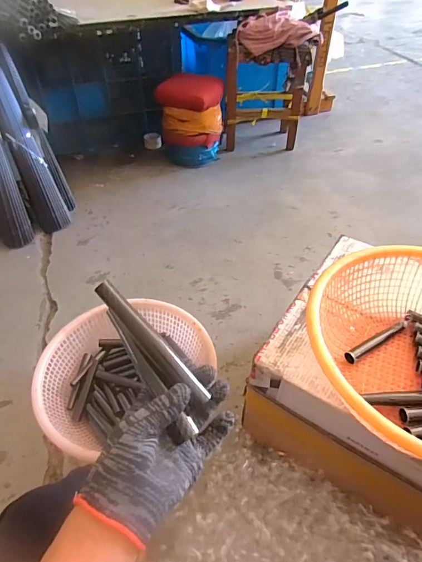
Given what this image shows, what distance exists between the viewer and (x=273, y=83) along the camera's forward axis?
179.0cm

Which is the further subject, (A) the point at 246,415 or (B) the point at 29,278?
(B) the point at 29,278

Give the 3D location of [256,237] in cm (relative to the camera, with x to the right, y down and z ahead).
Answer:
(16.3, -15.3, 135.1)

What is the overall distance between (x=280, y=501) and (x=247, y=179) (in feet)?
4.065

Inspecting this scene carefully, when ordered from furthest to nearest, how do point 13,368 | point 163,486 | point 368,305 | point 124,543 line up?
point 13,368, point 368,305, point 163,486, point 124,543

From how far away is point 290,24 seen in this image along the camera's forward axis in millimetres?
1410

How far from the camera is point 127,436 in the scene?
0.313m

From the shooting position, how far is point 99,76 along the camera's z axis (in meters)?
1.611

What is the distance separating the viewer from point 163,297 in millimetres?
1165

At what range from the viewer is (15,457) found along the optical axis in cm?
84.5

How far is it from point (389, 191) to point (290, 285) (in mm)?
685

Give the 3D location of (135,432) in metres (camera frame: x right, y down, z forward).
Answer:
(-0.062, 0.125, 0.314)

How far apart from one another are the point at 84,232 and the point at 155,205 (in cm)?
29.3

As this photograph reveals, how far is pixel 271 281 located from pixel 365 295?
18.36 inches

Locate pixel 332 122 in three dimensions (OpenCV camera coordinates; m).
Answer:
(0.635, -0.833, 1.994)

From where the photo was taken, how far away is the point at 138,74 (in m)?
1.639

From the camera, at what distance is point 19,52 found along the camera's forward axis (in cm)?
142.1

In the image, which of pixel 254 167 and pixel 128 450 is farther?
pixel 254 167

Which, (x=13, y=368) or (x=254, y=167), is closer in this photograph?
(x=13, y=368)

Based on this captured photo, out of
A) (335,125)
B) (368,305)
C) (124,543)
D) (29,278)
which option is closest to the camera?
(124,543)

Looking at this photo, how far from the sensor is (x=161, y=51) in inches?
62.44

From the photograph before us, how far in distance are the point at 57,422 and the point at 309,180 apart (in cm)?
132.9

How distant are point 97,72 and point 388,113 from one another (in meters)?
1.500
